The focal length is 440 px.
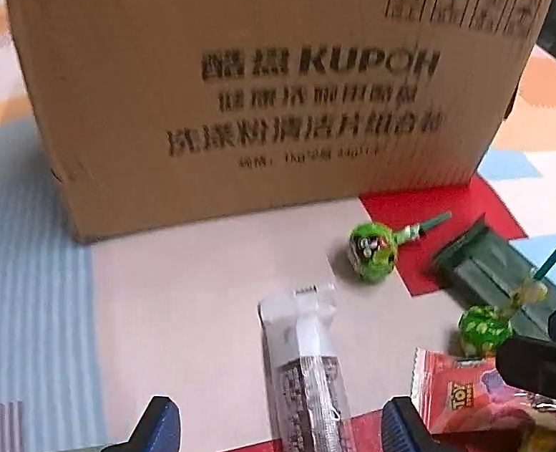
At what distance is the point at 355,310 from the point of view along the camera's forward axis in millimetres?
193

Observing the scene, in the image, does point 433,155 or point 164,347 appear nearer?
point 164,347

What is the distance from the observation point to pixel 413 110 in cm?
20.0

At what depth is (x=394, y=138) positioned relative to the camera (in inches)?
8.35

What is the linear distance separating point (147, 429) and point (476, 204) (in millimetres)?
228

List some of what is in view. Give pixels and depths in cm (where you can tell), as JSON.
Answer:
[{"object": "clear snack tube", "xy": [318, 430]}, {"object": "small green sweet", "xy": [540, 448], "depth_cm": 13.7}, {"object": "tall cardboard box", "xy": [272, 72], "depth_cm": 16.7}]

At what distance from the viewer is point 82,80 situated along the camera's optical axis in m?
0.144

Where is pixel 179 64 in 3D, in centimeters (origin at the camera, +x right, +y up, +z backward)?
(-3.6, 6.1, -15.3)

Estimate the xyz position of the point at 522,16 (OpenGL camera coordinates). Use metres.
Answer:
(0.112, 0.103, -0.167)

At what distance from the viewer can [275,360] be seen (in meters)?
0.167

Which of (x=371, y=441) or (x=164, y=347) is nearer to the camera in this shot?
(x=371, y=441)

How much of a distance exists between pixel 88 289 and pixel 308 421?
118 millimetres

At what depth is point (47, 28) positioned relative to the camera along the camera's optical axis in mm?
125

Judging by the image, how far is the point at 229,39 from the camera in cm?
15.0

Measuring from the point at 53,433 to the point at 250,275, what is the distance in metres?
0.112

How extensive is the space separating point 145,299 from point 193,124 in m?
0.079

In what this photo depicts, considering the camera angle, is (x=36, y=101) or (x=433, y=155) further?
(x=433, y=155)

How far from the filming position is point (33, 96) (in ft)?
0.466
